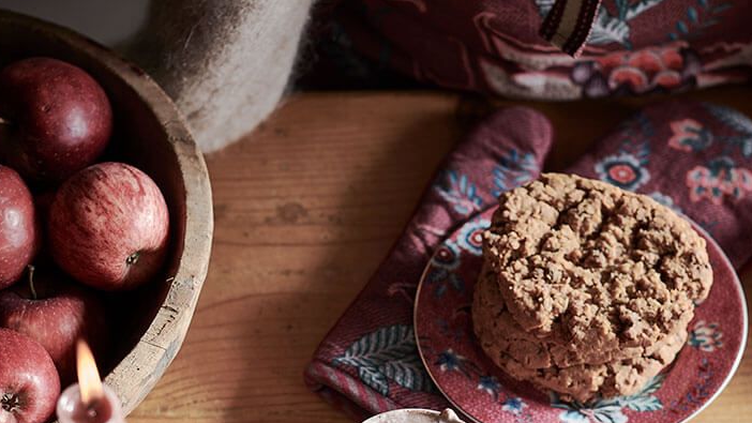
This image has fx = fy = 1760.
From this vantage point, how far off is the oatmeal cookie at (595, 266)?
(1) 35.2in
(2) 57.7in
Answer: (1)
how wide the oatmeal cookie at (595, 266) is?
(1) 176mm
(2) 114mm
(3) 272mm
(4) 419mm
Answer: (2)
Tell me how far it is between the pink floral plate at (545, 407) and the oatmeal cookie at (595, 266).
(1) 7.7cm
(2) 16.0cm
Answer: (1)
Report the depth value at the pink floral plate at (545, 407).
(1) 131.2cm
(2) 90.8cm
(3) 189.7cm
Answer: (2)
